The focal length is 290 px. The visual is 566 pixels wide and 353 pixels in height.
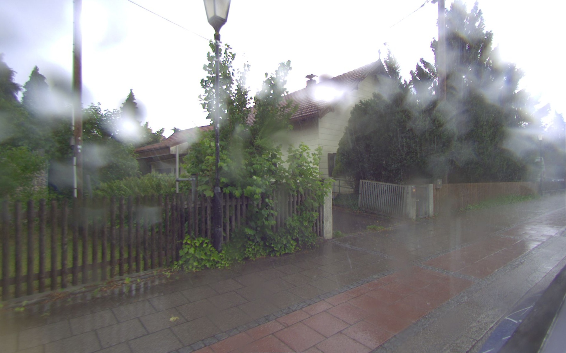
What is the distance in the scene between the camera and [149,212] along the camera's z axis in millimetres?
3964

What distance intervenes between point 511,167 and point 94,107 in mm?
20800

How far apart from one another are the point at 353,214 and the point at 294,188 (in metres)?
4.09

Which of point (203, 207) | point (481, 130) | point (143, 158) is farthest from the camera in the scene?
point (143, 158)

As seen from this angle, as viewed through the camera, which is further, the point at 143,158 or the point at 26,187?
the point at 143,158

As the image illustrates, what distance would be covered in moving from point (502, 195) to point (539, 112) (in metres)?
4.11

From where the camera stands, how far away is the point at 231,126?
555 cm

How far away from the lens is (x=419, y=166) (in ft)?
31.6

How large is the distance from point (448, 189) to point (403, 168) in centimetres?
213

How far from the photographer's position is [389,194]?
36.2ft

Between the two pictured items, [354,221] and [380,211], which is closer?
[354,221]

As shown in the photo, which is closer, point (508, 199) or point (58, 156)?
point (58, 156)

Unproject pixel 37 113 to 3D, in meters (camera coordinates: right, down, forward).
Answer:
(-7.52, -1.79, 9.12)

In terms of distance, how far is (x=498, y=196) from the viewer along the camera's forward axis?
13.9 meters

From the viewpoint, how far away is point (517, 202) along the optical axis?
14813 millimetres

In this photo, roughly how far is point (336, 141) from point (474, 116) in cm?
686

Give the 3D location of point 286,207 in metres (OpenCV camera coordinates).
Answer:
(0.14, 0.64, 5.67)

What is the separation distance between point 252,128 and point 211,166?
139cm

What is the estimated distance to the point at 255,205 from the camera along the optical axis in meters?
5.07

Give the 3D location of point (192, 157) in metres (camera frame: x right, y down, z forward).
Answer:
(-1.62, -0.28, 5.46)

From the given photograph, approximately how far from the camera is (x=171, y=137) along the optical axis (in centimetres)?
2866

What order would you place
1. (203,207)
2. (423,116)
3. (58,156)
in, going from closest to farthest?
(203,207), (58,156), (423,116)

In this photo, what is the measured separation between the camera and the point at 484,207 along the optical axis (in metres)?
12.1
